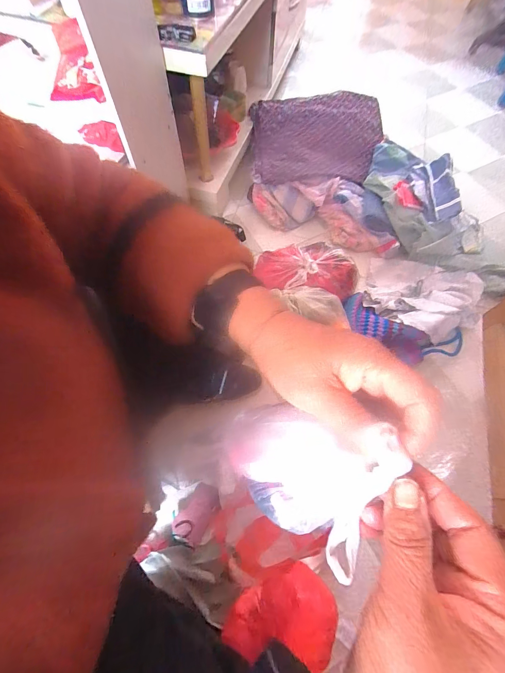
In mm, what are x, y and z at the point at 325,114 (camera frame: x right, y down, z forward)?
(241, -728, 970)

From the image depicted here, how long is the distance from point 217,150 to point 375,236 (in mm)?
549

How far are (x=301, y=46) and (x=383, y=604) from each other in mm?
2003

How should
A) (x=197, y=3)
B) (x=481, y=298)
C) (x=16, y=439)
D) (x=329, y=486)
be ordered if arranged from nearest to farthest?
(x=16, y=439) < (x=329, y=486) < (x=197, y=3) < (x=481, y=298)

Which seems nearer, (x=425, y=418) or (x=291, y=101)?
(x=425, y=418)

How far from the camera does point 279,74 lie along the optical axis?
3.939 feet

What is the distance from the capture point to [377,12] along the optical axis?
169.2 cm

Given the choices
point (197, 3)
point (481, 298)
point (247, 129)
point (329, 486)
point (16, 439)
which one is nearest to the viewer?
point (16, 439)

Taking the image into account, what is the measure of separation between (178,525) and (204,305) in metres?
0.534

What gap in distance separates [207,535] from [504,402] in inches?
23.49

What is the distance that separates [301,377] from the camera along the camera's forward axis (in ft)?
0.614

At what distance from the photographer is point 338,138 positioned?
0.985 metres

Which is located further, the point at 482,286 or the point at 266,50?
the point at 266,50

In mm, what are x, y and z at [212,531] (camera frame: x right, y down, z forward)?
(-77, 378, 573)

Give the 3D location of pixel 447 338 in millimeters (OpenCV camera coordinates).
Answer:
(514, 5, 779)

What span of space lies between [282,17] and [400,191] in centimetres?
79.4

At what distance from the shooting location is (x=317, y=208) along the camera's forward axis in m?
0.922

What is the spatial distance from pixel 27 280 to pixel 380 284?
2.860 ft

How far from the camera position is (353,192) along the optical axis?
0.941m

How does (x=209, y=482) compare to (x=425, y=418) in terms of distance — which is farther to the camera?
(x=209, y=482)

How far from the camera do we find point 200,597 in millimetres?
547

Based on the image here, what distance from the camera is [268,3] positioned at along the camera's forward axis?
823mm

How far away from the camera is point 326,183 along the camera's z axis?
3.011 ft
